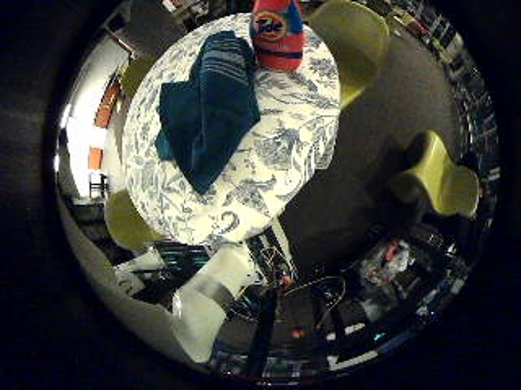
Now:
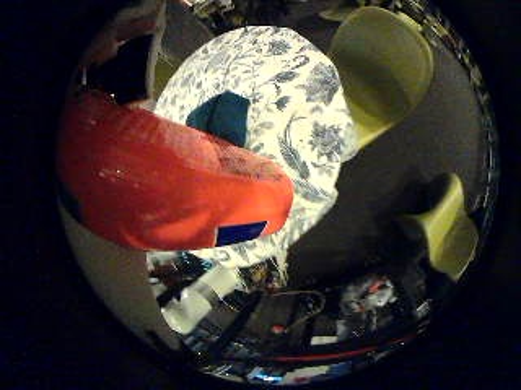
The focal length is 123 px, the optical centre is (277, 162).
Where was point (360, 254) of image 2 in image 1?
[361, 228]
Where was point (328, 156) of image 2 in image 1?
[329, 75]
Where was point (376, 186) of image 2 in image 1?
[360, 157]
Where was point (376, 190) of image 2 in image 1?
[361, 161]
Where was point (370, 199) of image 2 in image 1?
[357, 170]
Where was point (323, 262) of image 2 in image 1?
[327, 245]
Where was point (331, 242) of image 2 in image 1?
[330, 222]
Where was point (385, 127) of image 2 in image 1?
[359, 91]
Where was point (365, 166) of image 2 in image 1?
[346, 140]
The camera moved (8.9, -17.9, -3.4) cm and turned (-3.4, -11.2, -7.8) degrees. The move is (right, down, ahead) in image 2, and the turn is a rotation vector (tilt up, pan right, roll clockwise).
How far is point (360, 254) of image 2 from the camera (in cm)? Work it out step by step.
In image 1: (361, 228)
Lens distortion: too large to triangulate
Estimated depth: about 81.7 cm
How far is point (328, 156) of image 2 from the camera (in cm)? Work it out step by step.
In image 1: (329, 75)
Lens distortion: too large to triangulate
Estimated depth: about 22.3 cm
